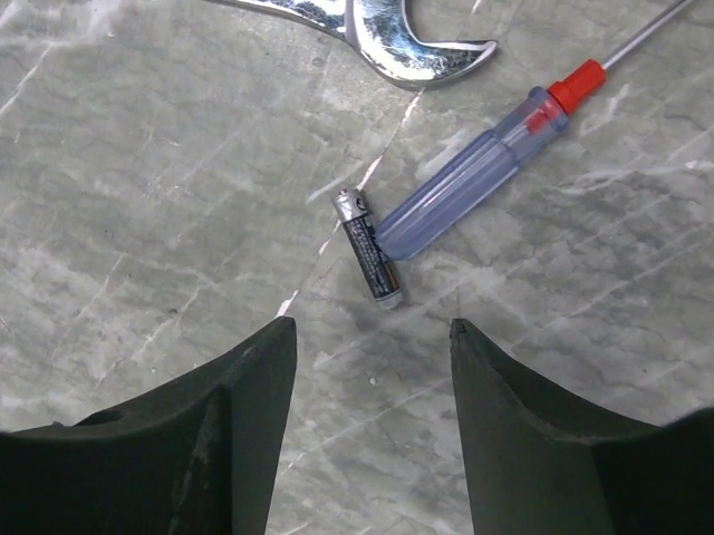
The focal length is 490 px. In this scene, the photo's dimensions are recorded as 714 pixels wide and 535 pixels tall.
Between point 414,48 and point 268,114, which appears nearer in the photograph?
point 414,48

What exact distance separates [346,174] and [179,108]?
6.6 cm

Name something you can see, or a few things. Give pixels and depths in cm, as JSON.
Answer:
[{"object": "screwdriver", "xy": [478, 174], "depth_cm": 14.7}, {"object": "wrench", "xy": [393, 67], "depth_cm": 15.0}, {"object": "counter", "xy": [76, 166], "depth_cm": 19.3}]

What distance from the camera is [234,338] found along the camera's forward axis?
0.194 metres

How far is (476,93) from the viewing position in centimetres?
15.4

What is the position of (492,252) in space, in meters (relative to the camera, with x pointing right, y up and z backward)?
(0.047, 0.005, -0.163)

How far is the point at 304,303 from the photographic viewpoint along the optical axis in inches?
7.23

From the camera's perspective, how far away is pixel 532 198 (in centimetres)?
15.7

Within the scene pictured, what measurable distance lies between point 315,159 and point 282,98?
0.077 ft

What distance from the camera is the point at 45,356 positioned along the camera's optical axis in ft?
0.713

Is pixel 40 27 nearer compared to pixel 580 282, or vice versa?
pixel 580 282

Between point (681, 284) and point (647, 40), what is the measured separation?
0.254 feet

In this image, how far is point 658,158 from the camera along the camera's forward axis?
0.145m

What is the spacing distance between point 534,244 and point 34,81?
19.5 cm

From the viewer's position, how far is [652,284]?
15.3 centimetres

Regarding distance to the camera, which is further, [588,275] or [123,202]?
[123,202]

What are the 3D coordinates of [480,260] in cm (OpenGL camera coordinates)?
(4.3, 0.3, -16.5)

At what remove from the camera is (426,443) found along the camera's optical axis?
18.5 cm
